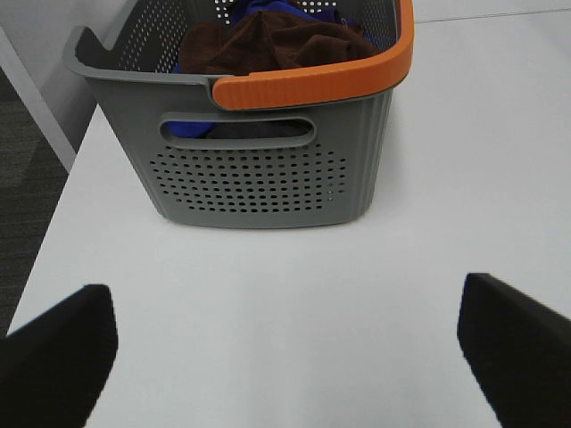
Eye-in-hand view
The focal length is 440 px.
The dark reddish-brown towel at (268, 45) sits 40 cm from the gripper's fingertips.
